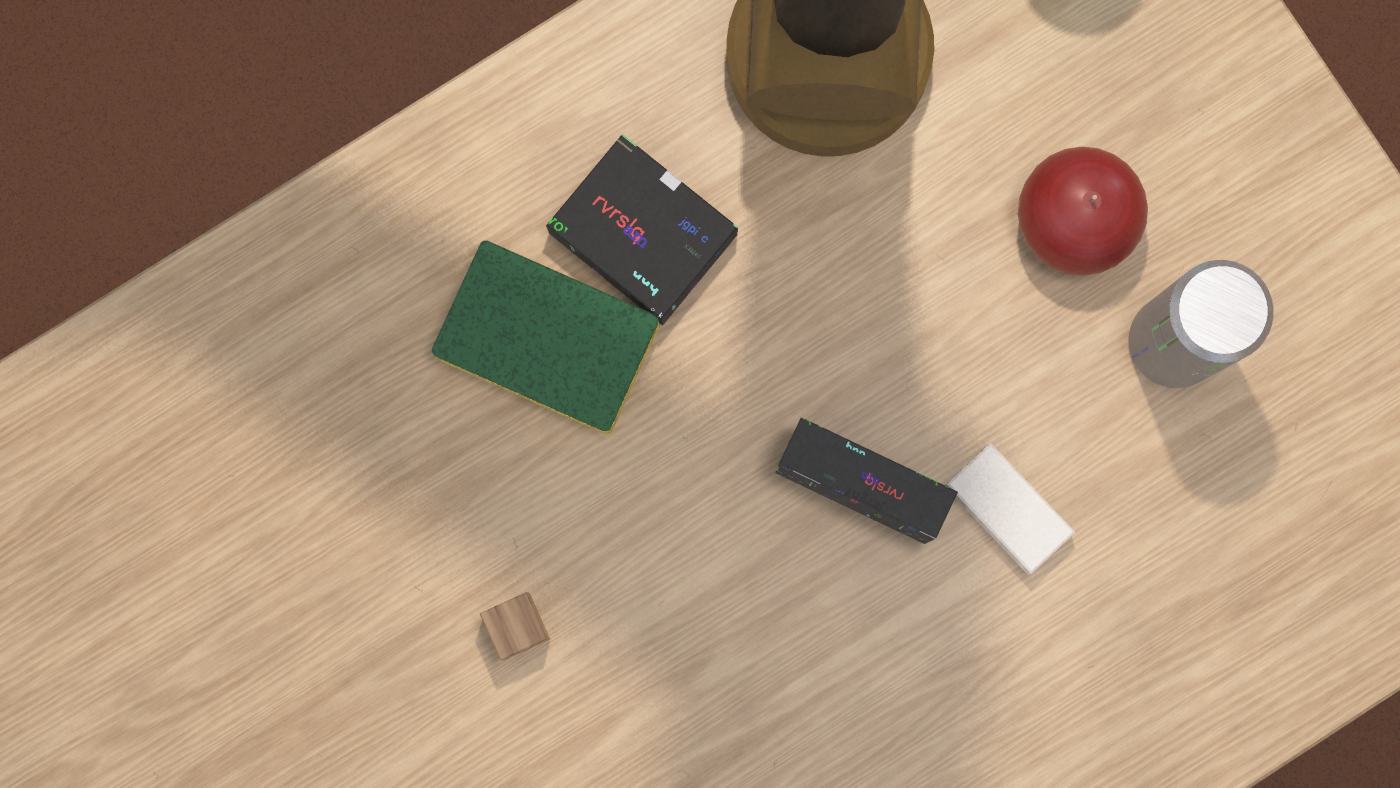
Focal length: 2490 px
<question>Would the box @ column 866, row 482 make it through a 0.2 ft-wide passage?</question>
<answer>Yes</answer>
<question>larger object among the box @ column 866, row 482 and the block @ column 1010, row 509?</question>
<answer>my pick is the box</answer>
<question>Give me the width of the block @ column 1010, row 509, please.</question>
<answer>Around 0.1 ft, I'd say.</answer>
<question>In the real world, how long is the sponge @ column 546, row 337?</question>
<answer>Roughly 0.4 ft.</answer>
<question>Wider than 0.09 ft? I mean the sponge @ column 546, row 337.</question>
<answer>Yes</answer>
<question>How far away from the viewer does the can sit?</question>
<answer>Approximately 4.2 ft.</answer>
